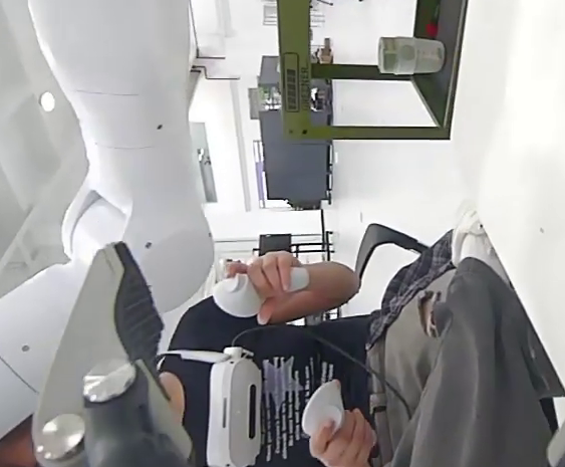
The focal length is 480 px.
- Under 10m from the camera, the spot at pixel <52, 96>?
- Yep.
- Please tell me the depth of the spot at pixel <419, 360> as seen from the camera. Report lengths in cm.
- 61.3cm.
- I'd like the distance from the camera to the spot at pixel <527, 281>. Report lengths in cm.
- 29.8cm.
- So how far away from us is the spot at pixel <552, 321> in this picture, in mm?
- 270mm.
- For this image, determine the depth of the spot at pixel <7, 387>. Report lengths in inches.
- 17.9in.
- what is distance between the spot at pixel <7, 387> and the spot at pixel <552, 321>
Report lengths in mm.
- 436mm.
